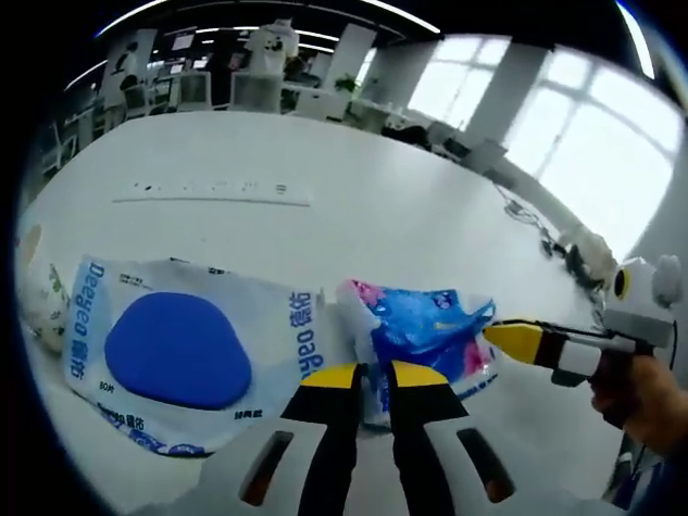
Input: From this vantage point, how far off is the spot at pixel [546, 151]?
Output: 134.7 cm
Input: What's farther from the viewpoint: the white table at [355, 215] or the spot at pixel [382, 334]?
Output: the white table at [355, 215]
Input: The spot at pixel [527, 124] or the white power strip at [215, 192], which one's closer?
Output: the white power strip at [215, 192]
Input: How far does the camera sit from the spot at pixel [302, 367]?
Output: 12.5 cm
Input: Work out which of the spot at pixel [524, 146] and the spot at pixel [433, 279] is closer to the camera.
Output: the spot at pixel [433, 279]
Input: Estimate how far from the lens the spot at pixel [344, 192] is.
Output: 33.3 cm
